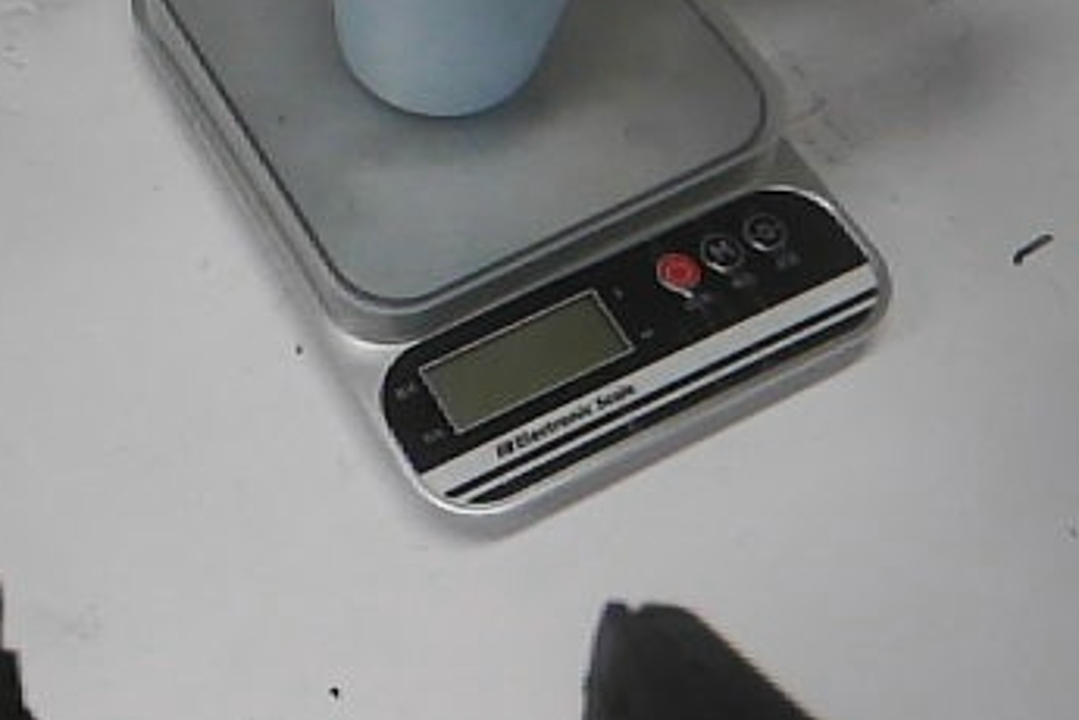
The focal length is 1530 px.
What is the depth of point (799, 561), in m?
0.40
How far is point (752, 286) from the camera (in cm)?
41.3
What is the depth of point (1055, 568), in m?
0.40
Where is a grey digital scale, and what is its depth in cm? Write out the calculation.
Pixel: (583, 273)
Opposite edges: (293, 268), (720, 20)
Size in pixels = √((720 − 293)² + (268 − 20)²) = 494 px
Physical size ≈ 14.3 cm
Distance from the camera = focal length × physical size ÷ size in pixels = 1530 × 14.3 ÷ 494 = 44.3 cm
